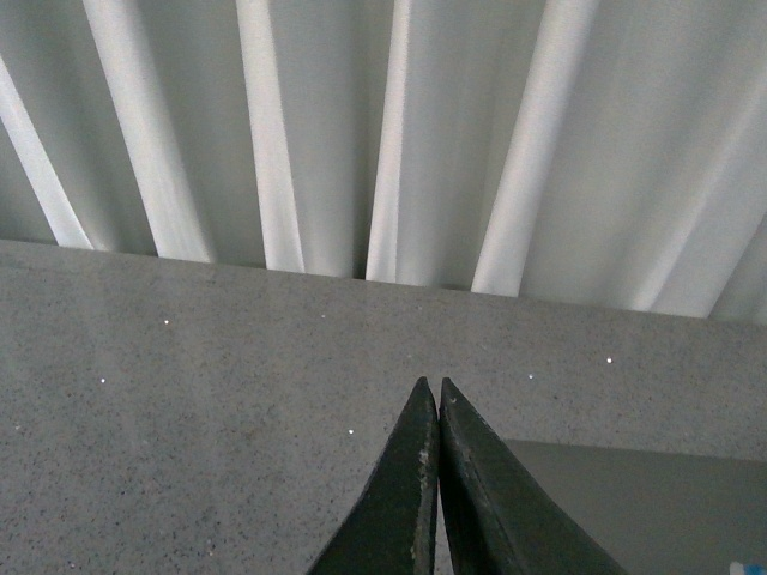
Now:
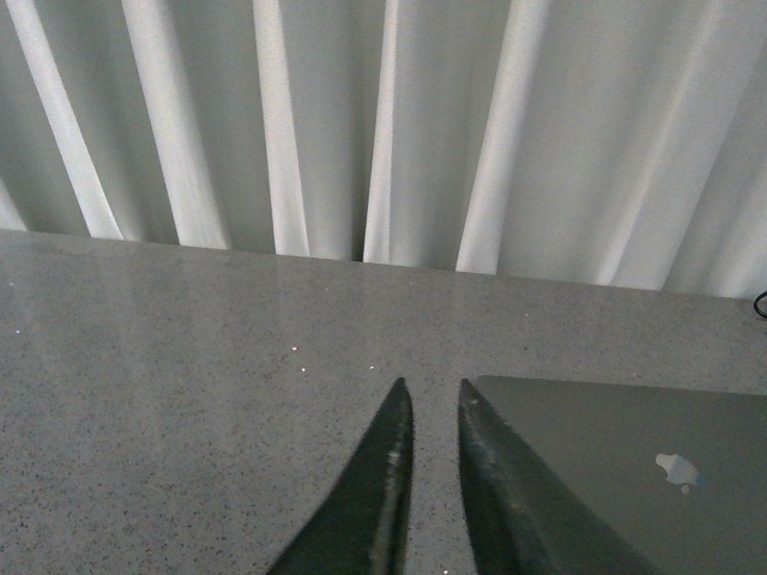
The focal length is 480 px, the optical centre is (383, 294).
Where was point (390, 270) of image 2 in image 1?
[396, 290]
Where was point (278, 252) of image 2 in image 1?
[269, 267]
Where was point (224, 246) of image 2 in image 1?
[208, 259]
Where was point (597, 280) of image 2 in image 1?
[634, 305]
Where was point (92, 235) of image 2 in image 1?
[57, 243]
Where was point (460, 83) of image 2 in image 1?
[484, 76]
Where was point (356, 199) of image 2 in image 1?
[358, 209]
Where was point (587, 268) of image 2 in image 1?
[624, 291]
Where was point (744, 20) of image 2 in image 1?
out of view
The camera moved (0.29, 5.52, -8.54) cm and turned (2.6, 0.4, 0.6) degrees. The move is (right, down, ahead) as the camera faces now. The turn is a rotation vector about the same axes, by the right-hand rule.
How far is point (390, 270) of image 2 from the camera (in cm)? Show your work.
In image 1: (396, 290)
Lens distortion: small
Corrected for the turn = (396, 290) rotated by (-2.6, -0.4, -0.6) degrees = (393, 312)
Disparity in y = 312 − 270 = 42 px
Pixels from centre = 312 − 294 = 18 px
Depth = (focal length × move down − pixels from centre × move ahead) / disparity = (480 × 5.52 − 18 × (-8.54)) / 42 = (2649.6 − (-153.72)) / 42 = 2803.32 / 42 = 66.7 cm
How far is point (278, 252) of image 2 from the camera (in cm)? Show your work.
In image 1: (269, 267)
Lens distortion: small
Corrected for the turn = (269, 267) rotated by (-2.6, -0.4, -0.6) degrees = (265, 290)
Disparity in y = 290 − 252 = 38 px
Pixels from centre = 290 − 294 = -4 px
Depth = (focal length × move down − pixels from centre × move ahead) / disparity = (480 × 5.52 − (-4) × (-8.54)) / 38 = (2649.6 − 34.16) / 38 = 2615.44 / 38 = 68.8 cm
